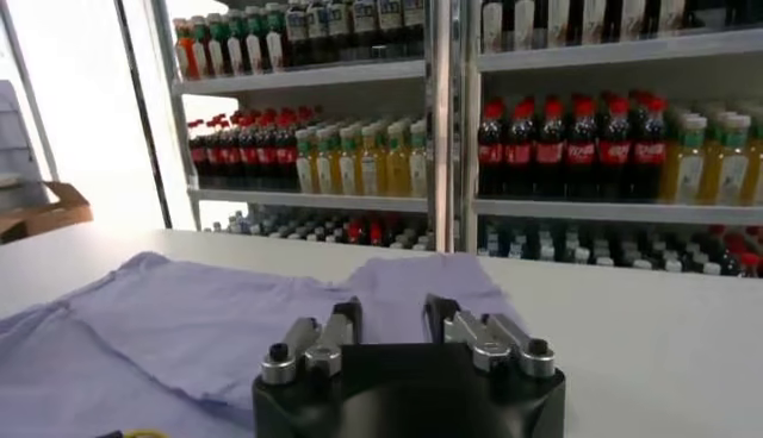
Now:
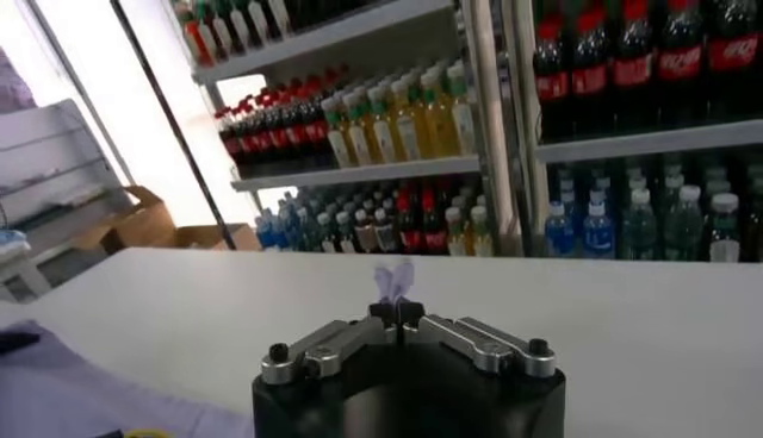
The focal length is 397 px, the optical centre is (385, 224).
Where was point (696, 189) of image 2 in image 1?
[587, 251]
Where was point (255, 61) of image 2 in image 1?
[241, 85]
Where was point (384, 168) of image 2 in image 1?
[342, 198]
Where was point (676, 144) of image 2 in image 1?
[575, 213]
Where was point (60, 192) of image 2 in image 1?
out of view
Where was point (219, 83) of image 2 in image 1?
[186, 100]
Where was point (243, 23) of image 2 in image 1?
[238, 50]
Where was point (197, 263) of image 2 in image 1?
[174, 239]
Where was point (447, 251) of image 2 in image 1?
hidden
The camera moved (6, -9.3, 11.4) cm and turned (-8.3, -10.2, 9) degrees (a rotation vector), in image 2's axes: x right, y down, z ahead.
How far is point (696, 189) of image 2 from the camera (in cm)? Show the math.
Same point in image 1: (587, 251)
Lens distortion: small
Corrected for the turn = (587, 251) rotated by (8.3, 10.2, -9) degrees = (685, 151)
Disparity in y = 151 - 189 = -38 px
Pixels from centre = 151 - 224 = -73 px
Depth = (focal length · move down - pixels from centre · move ahead) / disparity = (397 · (-9.3) - (-73) · 11.4) / (-38) = (-3692.1 - (-832.2)) / (-38) = -2859.9 / (-38) = 75.3 cm
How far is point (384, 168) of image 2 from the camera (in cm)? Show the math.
Same point in image 1: (342, 198)
Lens distortion: small
Corrected for the turn = (342, 198) rotated by (8.3, 10.2, -9) degrees = (404, 141)
Disparity in y = 141 - 168 = -27 px
Pixels from centre = 141 - 224 = -83 px
Depth = (focal length · move down - pixels from centre · move ahead) / disparity = (397 · (-9.3) - (-83) · 11.4) / (-27) = (-3692.1 - (-946.2)) / (-27) = -2745.9 / (-27) = 101.7 cm
